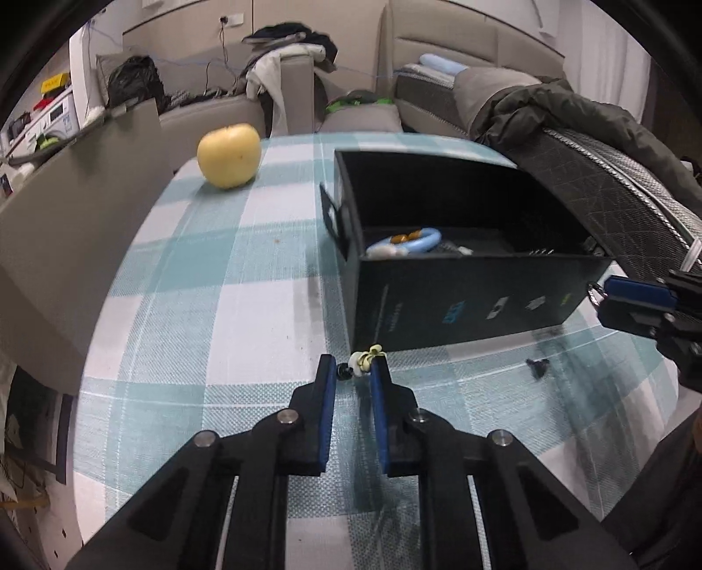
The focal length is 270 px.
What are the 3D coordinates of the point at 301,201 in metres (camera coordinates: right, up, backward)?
(-0.048, 0.096, -0.253)

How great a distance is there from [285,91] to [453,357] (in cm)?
127.7

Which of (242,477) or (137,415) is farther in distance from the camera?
(137,415)

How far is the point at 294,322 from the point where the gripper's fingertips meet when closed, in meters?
0.051

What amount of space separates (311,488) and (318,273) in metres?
0.137

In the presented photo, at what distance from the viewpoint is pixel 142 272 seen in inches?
7.31

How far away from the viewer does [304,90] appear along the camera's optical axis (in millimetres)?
949

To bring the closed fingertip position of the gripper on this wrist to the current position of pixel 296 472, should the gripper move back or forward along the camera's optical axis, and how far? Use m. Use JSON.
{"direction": "back", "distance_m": 0.063}

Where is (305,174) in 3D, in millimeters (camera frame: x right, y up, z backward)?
(-53, 148, -294)

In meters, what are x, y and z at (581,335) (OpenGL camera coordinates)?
(0.190, -0.030, -0.160)

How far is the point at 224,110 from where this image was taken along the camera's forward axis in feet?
2.949

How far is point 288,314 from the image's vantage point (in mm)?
167

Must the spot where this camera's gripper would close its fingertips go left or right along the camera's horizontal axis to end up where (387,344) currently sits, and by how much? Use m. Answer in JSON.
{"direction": "right", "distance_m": 0.020}

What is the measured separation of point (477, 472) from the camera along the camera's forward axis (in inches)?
2.47

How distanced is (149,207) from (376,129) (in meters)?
1.229

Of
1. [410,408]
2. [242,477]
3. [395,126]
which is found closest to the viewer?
[242,477]

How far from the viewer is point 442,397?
0.440 ft

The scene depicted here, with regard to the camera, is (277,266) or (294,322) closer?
(294,322)

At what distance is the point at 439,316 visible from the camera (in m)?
0.127

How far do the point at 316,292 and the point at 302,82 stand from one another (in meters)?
1.237

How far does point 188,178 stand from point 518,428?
0.445m

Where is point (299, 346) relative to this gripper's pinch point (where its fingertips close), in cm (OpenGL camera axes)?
(-2.9, 0.7, -2.2)

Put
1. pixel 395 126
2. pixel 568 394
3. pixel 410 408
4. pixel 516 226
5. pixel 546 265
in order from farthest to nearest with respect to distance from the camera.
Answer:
pixel 395 126 → pixel 516 226 → pixel 568 394 → pixel 546 265 → pixel 410 408

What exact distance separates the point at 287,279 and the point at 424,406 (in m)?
0.122

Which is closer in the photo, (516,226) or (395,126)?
(516,226)

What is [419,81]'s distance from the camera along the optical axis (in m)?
1.048

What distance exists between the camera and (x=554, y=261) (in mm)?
107
